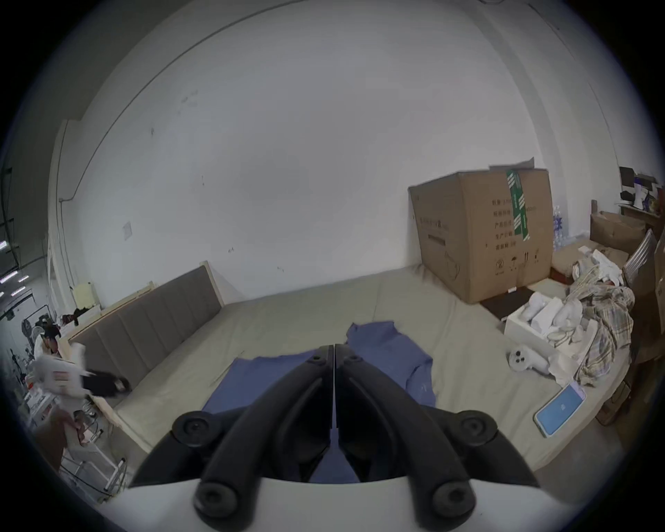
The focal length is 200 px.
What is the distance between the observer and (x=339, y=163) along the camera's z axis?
1.09 m

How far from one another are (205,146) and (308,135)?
2.644ft

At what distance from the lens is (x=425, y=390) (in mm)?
374

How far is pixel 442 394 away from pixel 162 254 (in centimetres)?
213.1

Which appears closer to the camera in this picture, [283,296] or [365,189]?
[365,189]

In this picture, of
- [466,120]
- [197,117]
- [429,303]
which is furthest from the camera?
[197,117]

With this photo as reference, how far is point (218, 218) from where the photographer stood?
4.104ft

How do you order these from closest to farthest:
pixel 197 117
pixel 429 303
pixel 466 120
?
1. pixel 429 303
2. pixel 466 120
3. pixel 197 117

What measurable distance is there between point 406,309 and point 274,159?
1.15 metres

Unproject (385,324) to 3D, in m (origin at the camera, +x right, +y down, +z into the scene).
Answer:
(0.190, 0.209, 0.668)

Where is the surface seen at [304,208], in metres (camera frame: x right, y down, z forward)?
(-0.172, -0.361, 1.190)

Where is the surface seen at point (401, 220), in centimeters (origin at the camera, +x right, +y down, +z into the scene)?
(43.1, -28.5, 116.3)

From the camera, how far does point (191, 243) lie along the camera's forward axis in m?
1.32

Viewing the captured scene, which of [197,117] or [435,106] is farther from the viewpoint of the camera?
[197,117]

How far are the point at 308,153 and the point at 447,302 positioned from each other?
111.7cm

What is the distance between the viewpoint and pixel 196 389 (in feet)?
1.69

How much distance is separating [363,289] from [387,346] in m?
0.50

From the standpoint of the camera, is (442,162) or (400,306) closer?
(400,306)

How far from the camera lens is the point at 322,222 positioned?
1.21 m

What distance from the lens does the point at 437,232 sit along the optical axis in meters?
0.84

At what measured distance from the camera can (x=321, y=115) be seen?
100.8 centimetres

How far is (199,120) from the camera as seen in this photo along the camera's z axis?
103.6cm

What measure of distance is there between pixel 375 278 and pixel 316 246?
1.395ft
